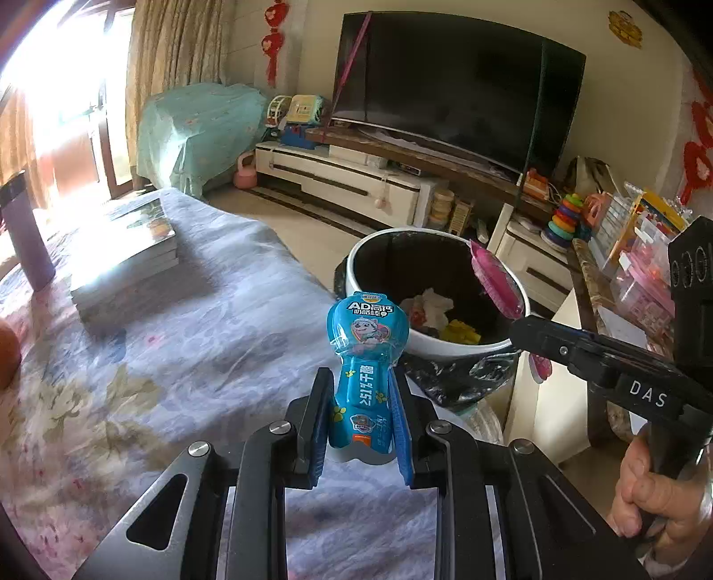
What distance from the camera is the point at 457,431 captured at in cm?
7.5

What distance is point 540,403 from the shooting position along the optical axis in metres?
0.621

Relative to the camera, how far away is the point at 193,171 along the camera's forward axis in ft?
4.221

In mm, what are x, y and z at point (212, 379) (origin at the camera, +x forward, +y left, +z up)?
(180, 109, -55)

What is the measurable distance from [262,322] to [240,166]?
1729 millimetres

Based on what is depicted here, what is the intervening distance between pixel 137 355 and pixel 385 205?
3.929 ft

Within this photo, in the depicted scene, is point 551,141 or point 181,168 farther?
point 181,168

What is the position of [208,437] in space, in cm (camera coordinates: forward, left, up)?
(14.8, 10.0, -8.8)

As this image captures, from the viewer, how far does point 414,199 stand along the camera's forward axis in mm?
1131

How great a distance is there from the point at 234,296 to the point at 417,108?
4.203 ft

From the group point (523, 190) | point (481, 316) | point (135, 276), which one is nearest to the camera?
point (135, 276)

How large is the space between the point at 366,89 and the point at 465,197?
0.768m

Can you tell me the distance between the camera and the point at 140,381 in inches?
6.43

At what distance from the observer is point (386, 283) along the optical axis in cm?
35.2

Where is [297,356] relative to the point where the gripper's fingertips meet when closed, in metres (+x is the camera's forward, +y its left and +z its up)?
(0.072, 0.046, -0.005)

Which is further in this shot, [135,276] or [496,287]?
[135,276]

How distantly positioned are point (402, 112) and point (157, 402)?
1426mm

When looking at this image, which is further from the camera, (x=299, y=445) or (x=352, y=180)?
(x=352, y=180)

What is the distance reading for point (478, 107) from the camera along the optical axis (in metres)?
0.877

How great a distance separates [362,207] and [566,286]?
3.312 feet

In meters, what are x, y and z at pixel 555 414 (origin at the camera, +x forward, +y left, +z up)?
(0.511, -0.488, -0.272)

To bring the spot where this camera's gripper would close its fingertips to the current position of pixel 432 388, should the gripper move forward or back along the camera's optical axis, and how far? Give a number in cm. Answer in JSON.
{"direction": "forward", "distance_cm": 8.0}

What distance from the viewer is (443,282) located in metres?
0.365

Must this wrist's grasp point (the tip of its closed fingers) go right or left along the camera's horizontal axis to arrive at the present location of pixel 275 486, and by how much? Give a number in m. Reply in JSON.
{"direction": "left", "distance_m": 0.020}

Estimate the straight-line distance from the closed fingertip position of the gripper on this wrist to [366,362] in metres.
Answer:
0.016

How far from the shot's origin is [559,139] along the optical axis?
757 mm

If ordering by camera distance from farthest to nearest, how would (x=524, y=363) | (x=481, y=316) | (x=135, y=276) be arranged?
(x=524, y=363)
(x=481, y=316)
(x=135, y=276)
